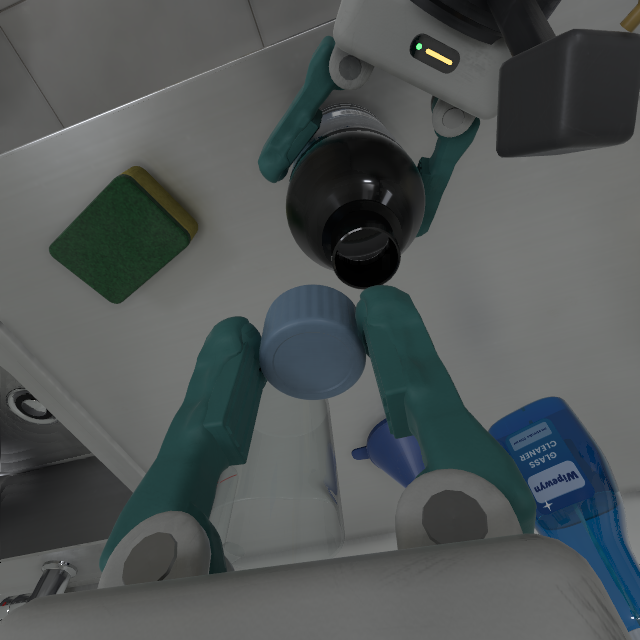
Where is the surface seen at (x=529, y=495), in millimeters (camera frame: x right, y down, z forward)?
(33, 28, 62)

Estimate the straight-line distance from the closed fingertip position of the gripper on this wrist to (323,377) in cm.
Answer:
1.4

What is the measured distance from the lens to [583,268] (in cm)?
34.7

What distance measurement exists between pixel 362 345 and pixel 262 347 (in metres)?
0.03

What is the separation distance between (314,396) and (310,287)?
1.31 inches

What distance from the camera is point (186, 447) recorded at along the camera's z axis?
88 mm

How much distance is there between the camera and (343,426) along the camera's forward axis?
462 millimetres

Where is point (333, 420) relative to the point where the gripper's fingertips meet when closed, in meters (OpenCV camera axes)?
(0.018, 0.112, 0.333)

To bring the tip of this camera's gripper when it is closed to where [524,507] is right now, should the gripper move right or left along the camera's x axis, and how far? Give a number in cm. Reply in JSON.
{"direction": "right", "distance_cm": 3.4}

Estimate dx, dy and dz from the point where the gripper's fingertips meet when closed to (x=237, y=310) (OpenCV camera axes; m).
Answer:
(-0.074, -0.013, 0.247)

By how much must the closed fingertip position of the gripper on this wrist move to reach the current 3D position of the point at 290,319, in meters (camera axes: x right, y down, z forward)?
(-0.005, -0.004, -0.016)

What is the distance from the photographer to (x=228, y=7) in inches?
37.75

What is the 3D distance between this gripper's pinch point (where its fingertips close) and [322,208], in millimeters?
63

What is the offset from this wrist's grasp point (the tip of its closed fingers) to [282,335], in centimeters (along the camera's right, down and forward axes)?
(-0.8, 0.0, -1.5)

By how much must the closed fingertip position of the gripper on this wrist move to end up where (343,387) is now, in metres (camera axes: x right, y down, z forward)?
(0.010, 0.016, -0.004)

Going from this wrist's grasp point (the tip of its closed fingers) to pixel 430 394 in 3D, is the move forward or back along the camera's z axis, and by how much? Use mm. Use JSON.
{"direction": "back", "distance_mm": 41}

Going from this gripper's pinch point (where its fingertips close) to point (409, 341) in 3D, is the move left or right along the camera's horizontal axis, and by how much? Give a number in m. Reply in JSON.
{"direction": "right", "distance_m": 0.025}

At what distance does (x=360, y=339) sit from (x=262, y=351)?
0.03 metres

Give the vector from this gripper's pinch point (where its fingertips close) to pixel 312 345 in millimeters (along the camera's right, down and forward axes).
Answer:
(1, 3, -12)

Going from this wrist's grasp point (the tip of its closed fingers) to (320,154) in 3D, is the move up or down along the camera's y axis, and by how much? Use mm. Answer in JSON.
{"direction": "up", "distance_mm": 74}
